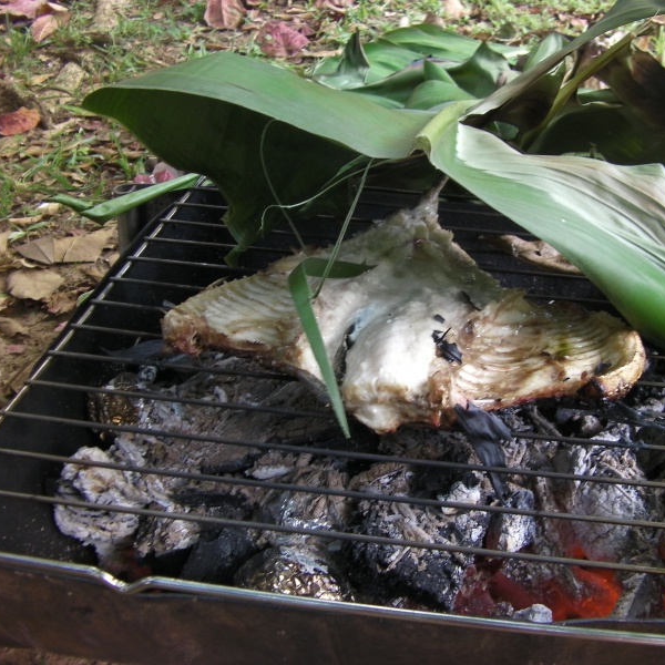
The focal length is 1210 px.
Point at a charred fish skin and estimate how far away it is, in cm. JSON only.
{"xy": [416, 329], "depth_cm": 70.9}
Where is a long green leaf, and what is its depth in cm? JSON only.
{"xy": [619, 239], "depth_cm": 65.0}
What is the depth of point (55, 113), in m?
1.339
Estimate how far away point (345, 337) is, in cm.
72.9
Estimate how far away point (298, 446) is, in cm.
73.8
